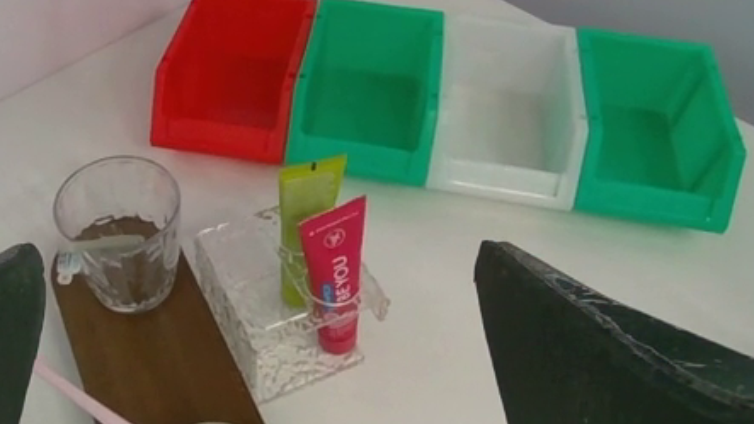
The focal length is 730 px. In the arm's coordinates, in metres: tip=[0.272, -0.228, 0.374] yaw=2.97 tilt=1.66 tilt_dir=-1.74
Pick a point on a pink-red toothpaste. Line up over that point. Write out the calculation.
Pink-red toothpaste: pixel (332, 232)
Spot straight below the gripper: below the picture
Gap right in the picture ≈ 0.041 m
Gap up in the picture ≈ 0.194 m
Picture right, in the arm's axes = (cos(yaw), sin(yaw)) = (cos(2.97), sin(2.97)) = (-0.985, 0.171)
Picture up, in the arm's axes = (-sin(yaw), cos(yaw)) = (-0.171, -0.985)
Move = gap right * picture right + gap up * picture up = 0.041 * (-0.985, 0.171) + 0.194 * (-0.171, -0.985) = (-0.074, -0.184) m
Goal = tip + move = (0.272, -0.228) + (-0.074, -0.184) = (0.198, -0.412) m
Distance to move = sqrt((-0.074)^2 + (-0.184)^2) = 0.198 m
Lined up before moving (within 0.02 m)? 0.198 >= 0.02, so no
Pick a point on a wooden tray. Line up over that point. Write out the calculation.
Wooden tray: pixel (152, 356)
Spot straight below the gripper: below the picture
Gap right in the picture ≈ -0.080 m
Gap up in the picture ≈ 0.173 m
Picture right, in the arm's axes = (cos(yaw), sin(yaw)) = (cos(2.97), sin(2.97)) = (-0.985, 0.171)
Picture up, in the arm's axes = (-sin(yaw), cos(yaw)) = (-0.171, -0.985)
Move = gap right * picture right + gap up * picture up = -0.080 * (-0.985, 0.171) + 0.173 * (-0.171, -0.985) = (0.049, -0.184) m
Goal = tip + move = (0.272, -0.228) + (0.049, -0.184) = (0.321, -0.412) m
Distance to move = sqrt(0.049^2 + (-0.184)^2) = 0.190 m
Lined up before moving (within 0.02 m)? 0.190 >= 0.02, so no
